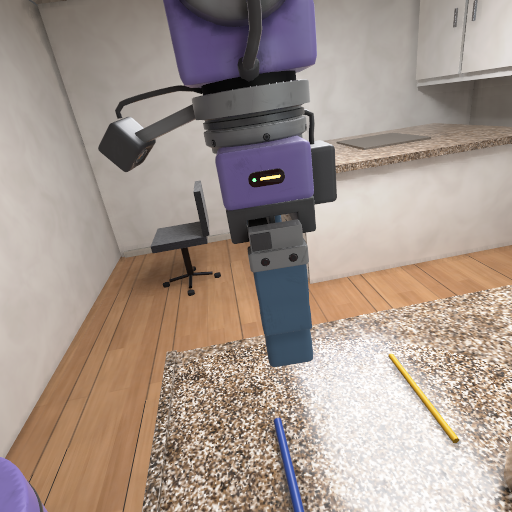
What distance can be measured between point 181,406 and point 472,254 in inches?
126.92

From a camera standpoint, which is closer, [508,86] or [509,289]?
[509,289]

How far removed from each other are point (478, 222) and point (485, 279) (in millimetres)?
607

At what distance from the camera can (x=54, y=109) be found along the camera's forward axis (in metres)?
3.189

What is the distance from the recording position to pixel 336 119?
3.999 meters

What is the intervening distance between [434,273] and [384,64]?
253.5 cm

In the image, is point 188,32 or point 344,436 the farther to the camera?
point 344,436

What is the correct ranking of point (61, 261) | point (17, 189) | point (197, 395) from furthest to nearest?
point (61, 261) > point (17, 189) > point (197, 395)

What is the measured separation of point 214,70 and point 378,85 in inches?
175.39

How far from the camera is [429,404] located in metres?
0.721

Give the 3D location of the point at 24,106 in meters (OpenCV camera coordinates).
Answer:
(-1.855, -1.198, 2.664)

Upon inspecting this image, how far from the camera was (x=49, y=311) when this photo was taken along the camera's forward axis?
248.5 cm

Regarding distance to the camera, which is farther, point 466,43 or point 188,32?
point 466,43

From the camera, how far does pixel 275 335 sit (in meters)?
0.202

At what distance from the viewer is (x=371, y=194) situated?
278.1 centimetres

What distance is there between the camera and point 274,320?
0.634 feet

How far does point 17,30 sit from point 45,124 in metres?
0.744

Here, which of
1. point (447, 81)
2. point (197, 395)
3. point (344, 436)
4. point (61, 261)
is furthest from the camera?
point (447, 81)

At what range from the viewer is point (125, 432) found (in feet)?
6.081

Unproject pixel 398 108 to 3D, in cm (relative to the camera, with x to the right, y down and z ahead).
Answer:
(173.7, -179.8, 405.1)

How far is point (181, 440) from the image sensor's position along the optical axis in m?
0.739

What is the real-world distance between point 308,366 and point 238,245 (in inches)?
129.21

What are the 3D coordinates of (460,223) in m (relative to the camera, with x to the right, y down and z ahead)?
(1.855, -0.295, 3.015)
